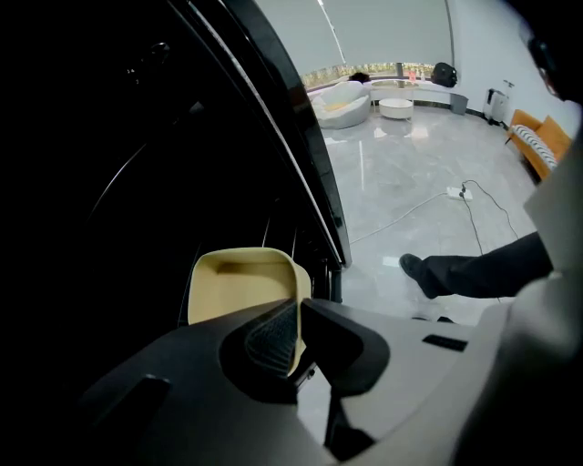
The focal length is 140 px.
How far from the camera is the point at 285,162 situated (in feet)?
0.651

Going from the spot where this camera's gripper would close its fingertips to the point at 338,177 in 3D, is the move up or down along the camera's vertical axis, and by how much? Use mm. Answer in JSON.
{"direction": "up", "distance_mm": 564}

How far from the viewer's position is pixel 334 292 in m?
0.692

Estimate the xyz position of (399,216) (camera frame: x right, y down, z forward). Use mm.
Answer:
(744, -114, 822)

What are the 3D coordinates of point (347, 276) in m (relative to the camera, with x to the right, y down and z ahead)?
(0.339, 0.274, 0.803)

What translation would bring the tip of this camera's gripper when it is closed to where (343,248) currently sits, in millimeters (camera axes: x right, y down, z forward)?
(195, 13, 419)

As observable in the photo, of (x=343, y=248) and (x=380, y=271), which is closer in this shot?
(x=343, y=248)

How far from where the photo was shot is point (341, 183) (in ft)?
3.816

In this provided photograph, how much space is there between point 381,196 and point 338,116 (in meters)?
1.385

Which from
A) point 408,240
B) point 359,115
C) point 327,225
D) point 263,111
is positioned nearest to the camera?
point 263,111

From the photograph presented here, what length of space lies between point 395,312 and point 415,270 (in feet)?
0.873

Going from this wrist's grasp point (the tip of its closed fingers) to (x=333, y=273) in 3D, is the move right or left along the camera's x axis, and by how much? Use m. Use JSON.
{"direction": "right", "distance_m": 0.221}

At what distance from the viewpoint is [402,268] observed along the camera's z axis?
68.2 cm

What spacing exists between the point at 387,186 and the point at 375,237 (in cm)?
47.8

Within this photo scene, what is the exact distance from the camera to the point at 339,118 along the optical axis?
148.8 cm

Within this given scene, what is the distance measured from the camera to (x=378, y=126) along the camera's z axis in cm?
134.7

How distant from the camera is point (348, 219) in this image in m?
0.977

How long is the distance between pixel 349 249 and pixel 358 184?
751 millimetres

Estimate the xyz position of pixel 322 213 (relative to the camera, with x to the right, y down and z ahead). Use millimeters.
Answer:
(70, -46, 328)

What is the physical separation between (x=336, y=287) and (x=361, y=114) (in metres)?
2.122

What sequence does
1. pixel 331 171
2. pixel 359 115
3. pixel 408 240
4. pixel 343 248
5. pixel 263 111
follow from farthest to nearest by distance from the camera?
pixel 359 115 → pixel 408 240 → pixel 343 248 → pixel 331 171 → pixel 263 111

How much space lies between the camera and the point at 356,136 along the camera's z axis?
140.0 centimetres

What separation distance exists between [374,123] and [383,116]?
0.869 feet

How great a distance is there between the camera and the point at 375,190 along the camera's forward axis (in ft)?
3.240

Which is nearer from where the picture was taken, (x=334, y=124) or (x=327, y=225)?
(x=327, y=225)

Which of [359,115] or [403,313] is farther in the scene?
[359,115]

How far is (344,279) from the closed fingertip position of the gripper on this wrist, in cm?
79.4
